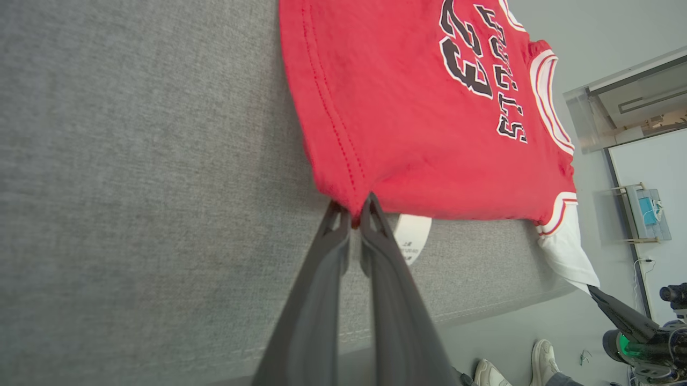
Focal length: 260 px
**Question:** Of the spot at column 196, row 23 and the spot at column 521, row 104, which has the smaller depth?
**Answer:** spot at column 196, row 23

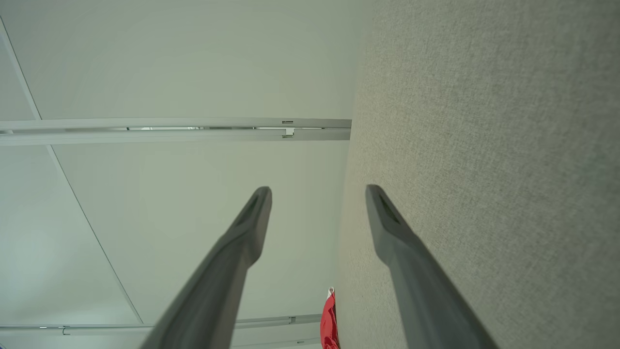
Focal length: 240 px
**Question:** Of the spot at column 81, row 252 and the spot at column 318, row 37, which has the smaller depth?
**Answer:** spot at column 318, row 37

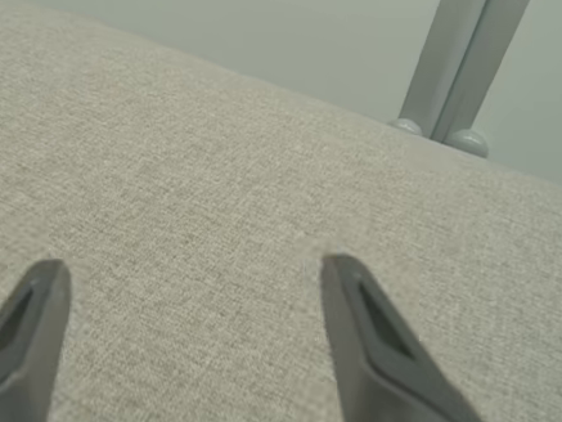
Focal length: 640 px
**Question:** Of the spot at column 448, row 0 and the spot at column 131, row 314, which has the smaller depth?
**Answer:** spot at column 131, row 314

